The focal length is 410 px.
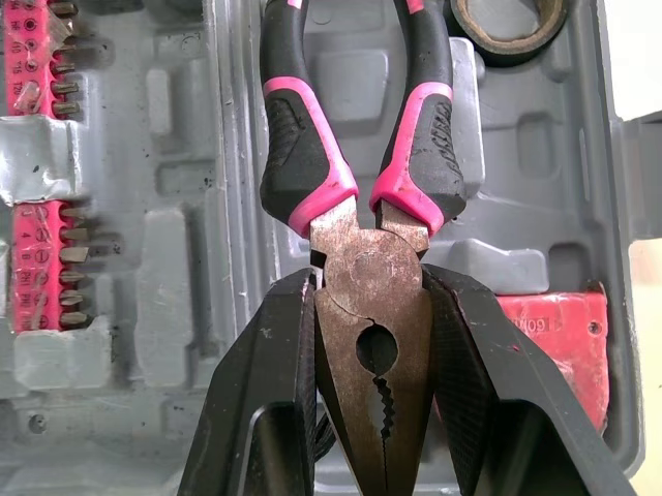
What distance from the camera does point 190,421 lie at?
146mm

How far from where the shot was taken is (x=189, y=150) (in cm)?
15.1

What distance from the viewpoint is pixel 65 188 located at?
0.148 metres

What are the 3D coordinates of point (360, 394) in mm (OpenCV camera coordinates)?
(6, 29, 81)

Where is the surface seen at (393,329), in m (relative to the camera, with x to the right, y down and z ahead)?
(0.013, 0.016, 0.084)

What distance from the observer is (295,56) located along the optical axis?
0.109 metres

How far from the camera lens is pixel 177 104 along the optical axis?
0.151 metres

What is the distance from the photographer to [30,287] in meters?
0.144

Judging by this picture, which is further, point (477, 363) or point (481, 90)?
point (481, 90)

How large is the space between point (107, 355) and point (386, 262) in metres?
0.112

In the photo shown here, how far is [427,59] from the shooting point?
106 millimetres

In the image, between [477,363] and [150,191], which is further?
[150,191]

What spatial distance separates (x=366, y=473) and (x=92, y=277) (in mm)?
125

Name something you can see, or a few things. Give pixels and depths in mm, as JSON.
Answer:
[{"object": "red tape measure", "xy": [548, 331], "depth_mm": 133}, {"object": "pliers", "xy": [371, 259], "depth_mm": 89}]

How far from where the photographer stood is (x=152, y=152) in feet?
0.501

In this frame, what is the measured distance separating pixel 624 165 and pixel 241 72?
13.3 cm

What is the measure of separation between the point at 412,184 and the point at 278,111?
0.039 meters

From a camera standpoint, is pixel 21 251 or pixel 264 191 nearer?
pixel 264 191
